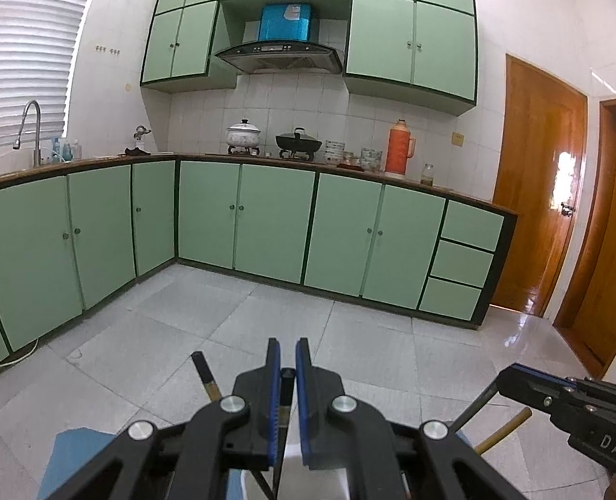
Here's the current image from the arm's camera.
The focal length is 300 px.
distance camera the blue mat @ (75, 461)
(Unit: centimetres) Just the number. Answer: 19.2
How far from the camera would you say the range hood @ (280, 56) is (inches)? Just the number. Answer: 62.8
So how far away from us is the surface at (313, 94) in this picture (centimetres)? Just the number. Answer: 198.0
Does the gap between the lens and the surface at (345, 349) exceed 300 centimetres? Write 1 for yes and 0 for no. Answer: 0
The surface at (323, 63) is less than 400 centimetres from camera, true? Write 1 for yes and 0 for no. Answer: 1
